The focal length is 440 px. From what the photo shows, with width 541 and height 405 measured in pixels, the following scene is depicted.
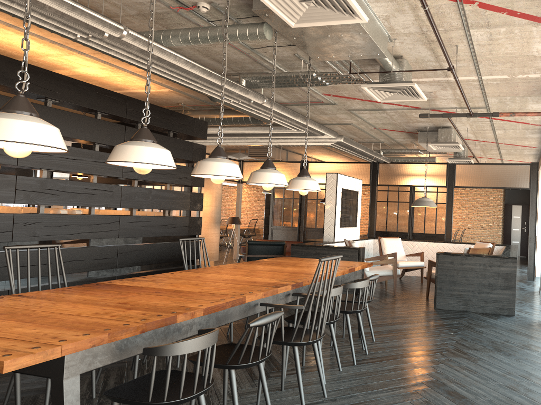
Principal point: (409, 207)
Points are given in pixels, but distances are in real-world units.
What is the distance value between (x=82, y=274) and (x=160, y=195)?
1446 mm

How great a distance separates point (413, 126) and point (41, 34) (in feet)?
18.1

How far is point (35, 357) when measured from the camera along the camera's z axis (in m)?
1.52

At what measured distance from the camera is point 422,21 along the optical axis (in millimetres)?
3970

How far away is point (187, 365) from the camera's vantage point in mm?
3694

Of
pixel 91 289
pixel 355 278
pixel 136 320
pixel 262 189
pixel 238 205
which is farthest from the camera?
pixel 262 189

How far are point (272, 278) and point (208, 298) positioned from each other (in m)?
0.88

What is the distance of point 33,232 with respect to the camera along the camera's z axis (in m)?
4.62

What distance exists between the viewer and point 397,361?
402cm

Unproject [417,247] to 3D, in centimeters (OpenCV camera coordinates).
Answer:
(18, 94, 1011)

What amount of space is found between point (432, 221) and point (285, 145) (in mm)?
4474

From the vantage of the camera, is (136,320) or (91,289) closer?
(136,320)

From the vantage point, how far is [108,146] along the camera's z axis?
5.59 m

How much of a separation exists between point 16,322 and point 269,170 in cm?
213

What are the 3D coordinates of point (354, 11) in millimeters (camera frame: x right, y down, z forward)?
(-384, -1346, 3026)

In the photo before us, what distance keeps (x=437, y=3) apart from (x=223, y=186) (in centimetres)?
1618

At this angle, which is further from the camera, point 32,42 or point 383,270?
point 383,270

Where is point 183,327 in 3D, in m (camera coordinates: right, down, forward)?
(-1.16, 0.62, 2.26)

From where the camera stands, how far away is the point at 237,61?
17.2 feet

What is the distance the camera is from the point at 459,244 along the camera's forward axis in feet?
32.4

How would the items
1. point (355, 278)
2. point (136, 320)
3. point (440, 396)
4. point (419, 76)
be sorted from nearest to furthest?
point (136, 320), point (440, 396), point (355, 278), point (419, 76)

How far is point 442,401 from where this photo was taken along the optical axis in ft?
10.4

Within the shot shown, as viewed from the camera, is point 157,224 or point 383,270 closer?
point 157,224
